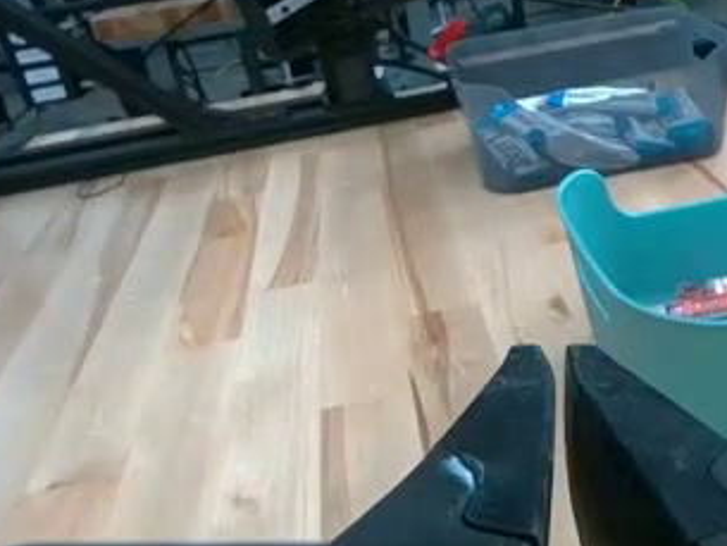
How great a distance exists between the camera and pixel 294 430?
36.3cm

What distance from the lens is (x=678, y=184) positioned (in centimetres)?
49.2

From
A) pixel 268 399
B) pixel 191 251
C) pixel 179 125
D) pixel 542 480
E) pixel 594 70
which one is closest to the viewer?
pixel 542 480

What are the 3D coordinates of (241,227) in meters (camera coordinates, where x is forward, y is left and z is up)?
(0.581, 0.084, 0.033)

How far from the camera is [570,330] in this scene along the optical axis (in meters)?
0.379

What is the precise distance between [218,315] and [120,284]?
9.8cm

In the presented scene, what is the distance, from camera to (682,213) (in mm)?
358

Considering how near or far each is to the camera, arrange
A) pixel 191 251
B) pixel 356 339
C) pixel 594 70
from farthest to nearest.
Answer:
pixel 594 70, pixel 191 251, pixel 356 339

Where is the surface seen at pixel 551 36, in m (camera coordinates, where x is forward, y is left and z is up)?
(0.624, -0.156, 0.196)

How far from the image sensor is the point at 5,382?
0.456 m

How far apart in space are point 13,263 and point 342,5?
300 millimetres

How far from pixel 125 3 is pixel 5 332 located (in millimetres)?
1450

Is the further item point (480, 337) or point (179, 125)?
point (179, 125)

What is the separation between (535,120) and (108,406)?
12.37 inches

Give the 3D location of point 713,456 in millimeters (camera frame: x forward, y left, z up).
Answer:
(69, -33, -17)

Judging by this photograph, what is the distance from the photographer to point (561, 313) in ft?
1.294

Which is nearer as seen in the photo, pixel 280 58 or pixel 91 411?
pixel 91 411

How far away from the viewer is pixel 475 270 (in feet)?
1.482

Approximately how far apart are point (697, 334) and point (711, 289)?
142 millimetres

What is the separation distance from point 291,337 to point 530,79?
1.064 feet

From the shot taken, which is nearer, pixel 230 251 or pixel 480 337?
pixel 480 337

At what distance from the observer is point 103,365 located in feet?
1.480

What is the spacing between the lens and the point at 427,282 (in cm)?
45.3
